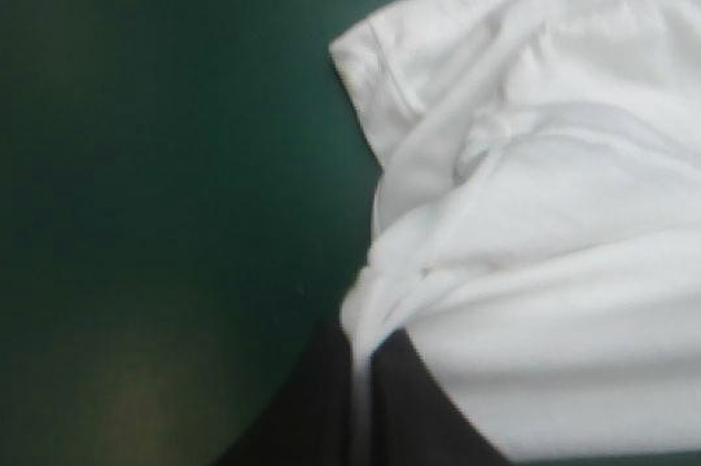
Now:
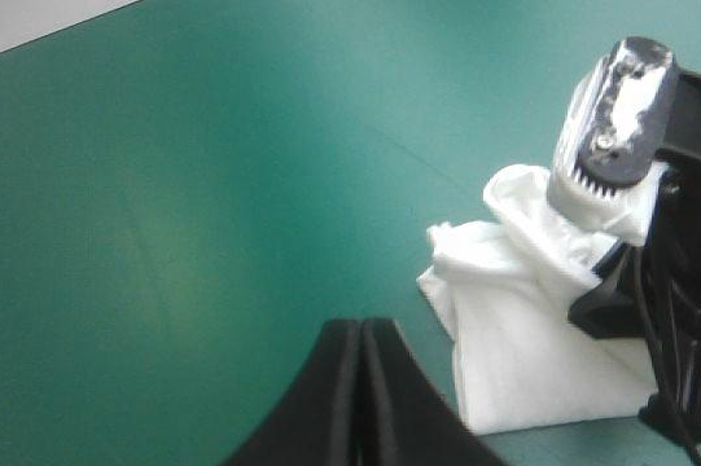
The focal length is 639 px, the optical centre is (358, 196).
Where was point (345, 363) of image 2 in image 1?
on the gripper
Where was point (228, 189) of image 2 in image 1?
out of view
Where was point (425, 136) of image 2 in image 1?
out of view
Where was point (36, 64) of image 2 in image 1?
out of view
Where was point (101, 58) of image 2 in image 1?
out of view
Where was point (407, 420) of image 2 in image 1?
on the gripper
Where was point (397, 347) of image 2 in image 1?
on the gripper
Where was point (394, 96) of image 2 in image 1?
out of view
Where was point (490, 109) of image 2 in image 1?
out of view
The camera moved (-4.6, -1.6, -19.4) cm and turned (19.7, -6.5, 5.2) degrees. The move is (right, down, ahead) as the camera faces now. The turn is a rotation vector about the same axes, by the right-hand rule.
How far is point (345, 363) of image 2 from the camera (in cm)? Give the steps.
In image 1: it moves with the camera, so can't triangulate
Estimated depth ≈ 9.7 cm
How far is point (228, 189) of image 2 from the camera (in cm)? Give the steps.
In image 1: out of view, so can't triangulate
Estimated depth ≈ 49.2 cm
